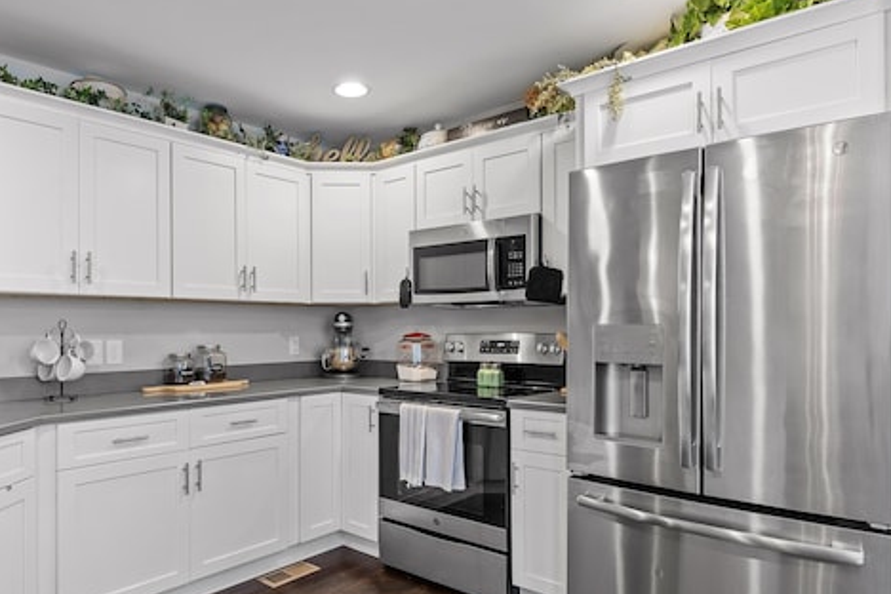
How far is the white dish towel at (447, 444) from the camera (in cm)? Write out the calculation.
Opposite edges: (446, 407), (445, 491)
Physical size ≈ 38.2 cm
Size in pixels = √((446 − 445)² + (491 − 407)²) = 84 px
Focal length ≈ 630 px
Depth = focal length × physical size ÷ size in pixels = 630 × 38.2 ÷ 84 = 286.5 cm
